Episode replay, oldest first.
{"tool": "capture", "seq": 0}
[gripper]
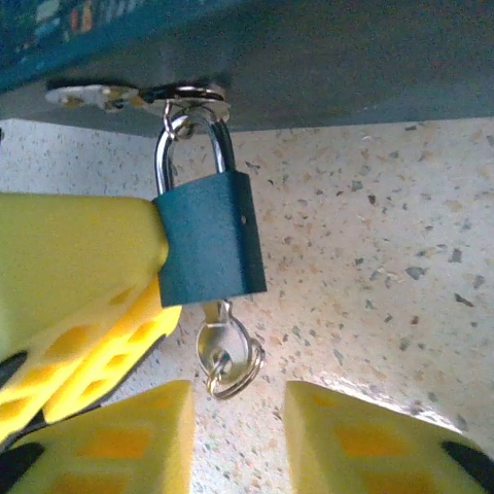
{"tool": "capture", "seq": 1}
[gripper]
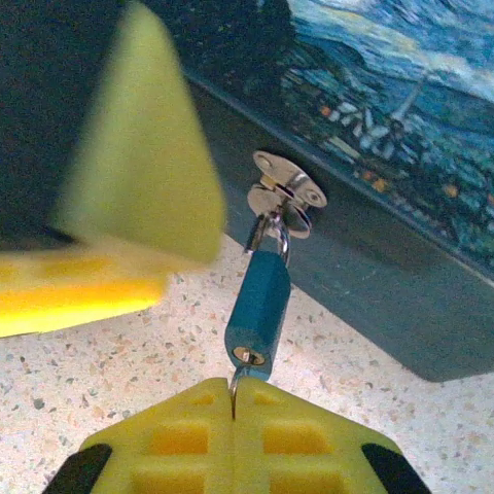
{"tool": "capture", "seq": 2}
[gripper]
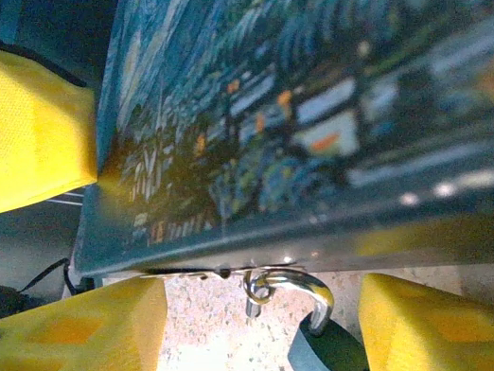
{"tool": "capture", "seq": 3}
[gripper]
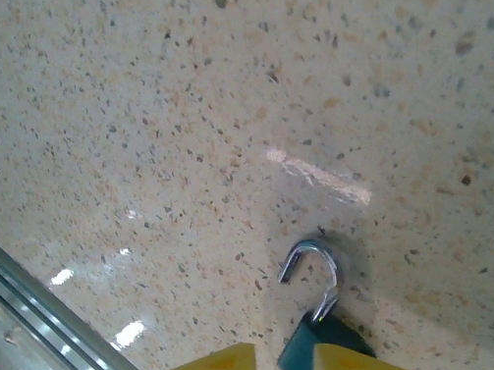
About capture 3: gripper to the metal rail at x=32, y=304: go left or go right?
left
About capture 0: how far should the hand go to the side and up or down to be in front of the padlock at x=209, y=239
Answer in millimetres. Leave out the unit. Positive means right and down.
[-6, -40]
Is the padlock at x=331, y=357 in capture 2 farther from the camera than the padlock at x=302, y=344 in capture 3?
No.
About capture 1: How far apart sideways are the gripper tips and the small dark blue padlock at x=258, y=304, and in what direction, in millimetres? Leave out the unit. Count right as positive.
+6
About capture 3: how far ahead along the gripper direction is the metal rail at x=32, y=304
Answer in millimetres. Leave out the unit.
150
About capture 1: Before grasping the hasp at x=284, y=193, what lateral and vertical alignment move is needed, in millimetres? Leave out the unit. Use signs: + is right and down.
[+14, -38]
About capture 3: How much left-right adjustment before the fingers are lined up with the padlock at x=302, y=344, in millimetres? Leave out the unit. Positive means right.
+6
